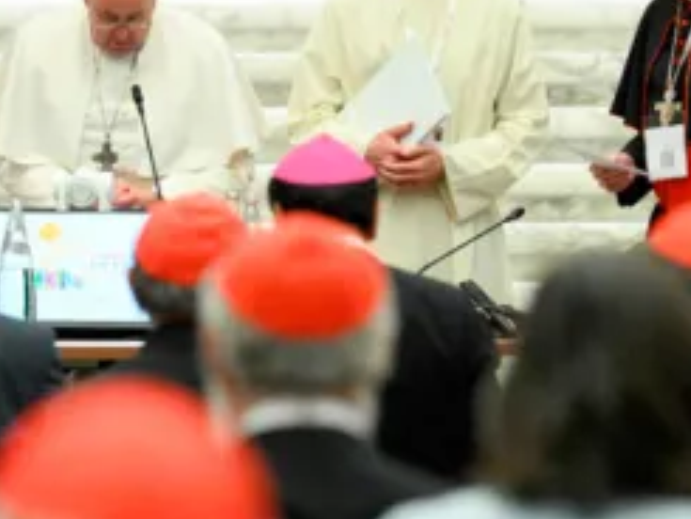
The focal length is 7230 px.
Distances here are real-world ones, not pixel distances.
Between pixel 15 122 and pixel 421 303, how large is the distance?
290 inches

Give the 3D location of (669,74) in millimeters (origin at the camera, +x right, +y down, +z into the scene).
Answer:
(945, -538, 21112)

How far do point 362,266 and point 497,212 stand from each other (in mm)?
12601

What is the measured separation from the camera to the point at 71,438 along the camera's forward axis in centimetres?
464

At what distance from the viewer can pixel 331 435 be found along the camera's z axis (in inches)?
346

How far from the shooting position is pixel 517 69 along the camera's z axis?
21146 millimetres

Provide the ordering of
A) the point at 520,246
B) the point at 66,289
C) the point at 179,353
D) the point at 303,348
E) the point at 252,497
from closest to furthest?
the point at 252,497 → the point at 303,348 → the point at 179,353 → the point at 66,289 → the point at 520,246

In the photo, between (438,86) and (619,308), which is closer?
(619,308)

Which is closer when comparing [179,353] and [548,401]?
[548,401]

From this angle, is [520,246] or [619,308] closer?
[619,308]

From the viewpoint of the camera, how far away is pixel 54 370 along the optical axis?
1390 centimetres

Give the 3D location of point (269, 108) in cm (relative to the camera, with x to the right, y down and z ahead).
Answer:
(-30, -59, 2811)

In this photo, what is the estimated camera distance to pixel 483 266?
68.8ft

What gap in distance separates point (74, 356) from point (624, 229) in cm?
1080

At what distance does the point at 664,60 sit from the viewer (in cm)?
2136

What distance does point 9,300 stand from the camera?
1756 cm

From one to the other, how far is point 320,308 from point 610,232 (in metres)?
19.1

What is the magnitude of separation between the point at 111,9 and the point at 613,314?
12.9 m

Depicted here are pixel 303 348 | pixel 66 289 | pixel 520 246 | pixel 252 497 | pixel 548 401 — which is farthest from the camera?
pixel 520 246

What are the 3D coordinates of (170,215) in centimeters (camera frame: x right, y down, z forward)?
(-29, -7, 1205)

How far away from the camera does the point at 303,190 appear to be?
14.0 metres

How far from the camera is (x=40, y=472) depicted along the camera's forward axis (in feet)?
15.2

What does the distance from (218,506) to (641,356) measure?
2562mm
